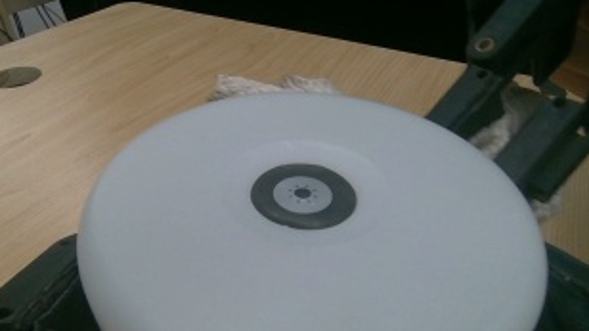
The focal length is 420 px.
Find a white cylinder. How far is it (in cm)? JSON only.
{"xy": [312, 247], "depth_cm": 5.8}
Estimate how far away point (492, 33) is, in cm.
12.2
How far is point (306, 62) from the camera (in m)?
0.42
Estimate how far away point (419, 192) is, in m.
0.07
